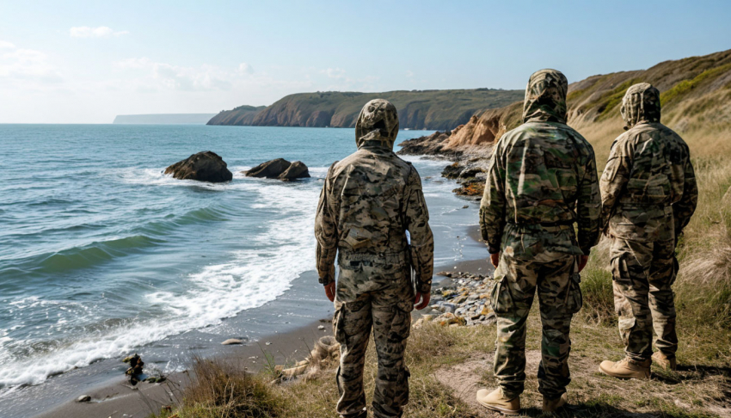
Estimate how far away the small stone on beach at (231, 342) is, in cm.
748.8
